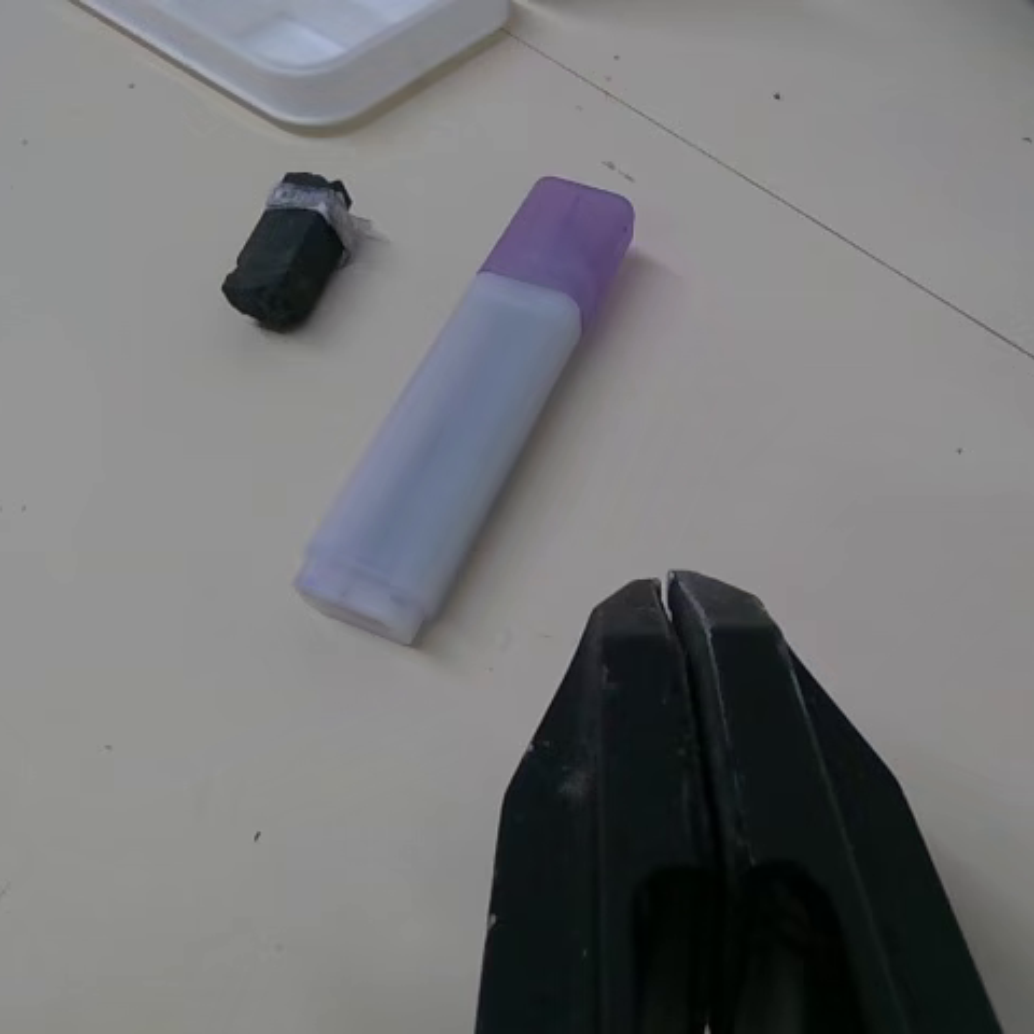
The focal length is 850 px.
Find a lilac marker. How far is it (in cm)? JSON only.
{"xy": [388, 550], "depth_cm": 15.5}
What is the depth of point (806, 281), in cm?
21.2
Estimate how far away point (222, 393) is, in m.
0.187
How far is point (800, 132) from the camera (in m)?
0.244
